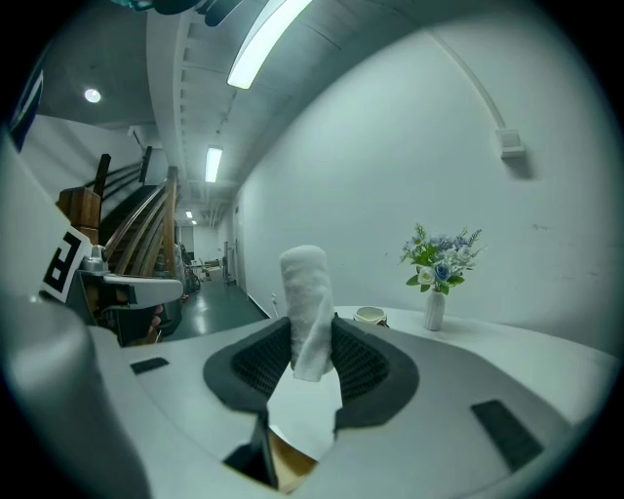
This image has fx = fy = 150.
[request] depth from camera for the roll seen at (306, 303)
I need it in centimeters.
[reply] 10.4
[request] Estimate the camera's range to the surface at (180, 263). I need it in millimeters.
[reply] 2206
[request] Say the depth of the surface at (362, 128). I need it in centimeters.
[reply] 62.3
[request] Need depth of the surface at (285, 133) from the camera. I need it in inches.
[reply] 49.4
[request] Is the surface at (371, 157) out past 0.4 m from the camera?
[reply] yep
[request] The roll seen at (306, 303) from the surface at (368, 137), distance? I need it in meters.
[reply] 0.823
